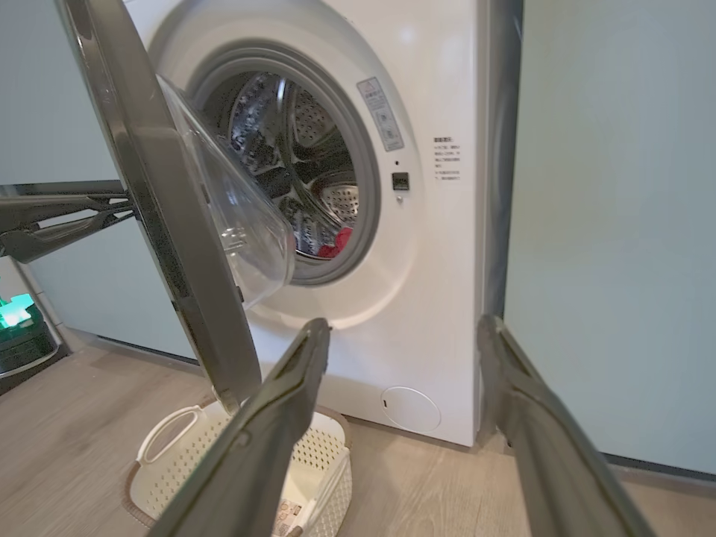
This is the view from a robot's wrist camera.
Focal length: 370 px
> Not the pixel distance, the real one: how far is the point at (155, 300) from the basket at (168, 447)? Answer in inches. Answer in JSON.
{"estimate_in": 14.1}
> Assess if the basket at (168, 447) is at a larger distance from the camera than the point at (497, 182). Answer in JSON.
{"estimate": true}
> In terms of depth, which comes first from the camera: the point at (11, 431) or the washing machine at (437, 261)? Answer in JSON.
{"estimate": "washing machine at (437, 261)"}
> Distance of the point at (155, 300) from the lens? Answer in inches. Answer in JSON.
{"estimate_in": 33.3}
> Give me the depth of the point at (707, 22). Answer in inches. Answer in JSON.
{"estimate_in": 10.4}
